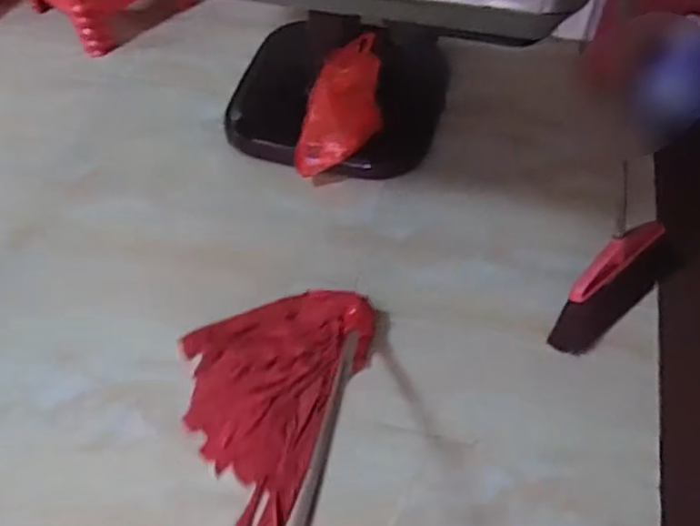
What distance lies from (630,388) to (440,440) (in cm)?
37.4

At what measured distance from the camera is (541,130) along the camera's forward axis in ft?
5.198

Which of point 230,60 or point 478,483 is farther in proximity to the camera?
point 230,60

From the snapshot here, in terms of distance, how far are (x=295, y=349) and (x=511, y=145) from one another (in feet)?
2.544

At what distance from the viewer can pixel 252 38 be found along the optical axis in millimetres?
1739

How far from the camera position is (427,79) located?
1.546 metres

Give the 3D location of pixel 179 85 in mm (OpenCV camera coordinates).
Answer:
(-451, -468, 1715)

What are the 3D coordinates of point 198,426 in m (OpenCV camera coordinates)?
(-0.279, 0.300, 1.192)

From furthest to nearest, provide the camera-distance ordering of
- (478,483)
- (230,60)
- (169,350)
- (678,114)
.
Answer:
(230,60) → (678,114) → (169,350) → (478,483)

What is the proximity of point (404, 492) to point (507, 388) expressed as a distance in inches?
11.07

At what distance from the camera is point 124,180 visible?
154.2 cm

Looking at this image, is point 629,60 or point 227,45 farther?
point 227,45

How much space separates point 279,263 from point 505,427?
1.850 feet

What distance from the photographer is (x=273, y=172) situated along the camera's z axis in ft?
5.087

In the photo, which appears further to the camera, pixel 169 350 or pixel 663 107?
pixel 663 107

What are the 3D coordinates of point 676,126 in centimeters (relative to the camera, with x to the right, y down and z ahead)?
(71.8, -30.1, 142.4)

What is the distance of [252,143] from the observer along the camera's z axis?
1.600 meters

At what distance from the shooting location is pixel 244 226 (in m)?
1.448

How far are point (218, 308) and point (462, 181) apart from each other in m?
0.692

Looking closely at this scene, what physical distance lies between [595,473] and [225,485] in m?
0.652

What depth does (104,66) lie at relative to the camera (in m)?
1.763

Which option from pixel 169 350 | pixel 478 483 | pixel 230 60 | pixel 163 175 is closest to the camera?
pixel 478 483

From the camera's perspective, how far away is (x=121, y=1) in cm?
175.5
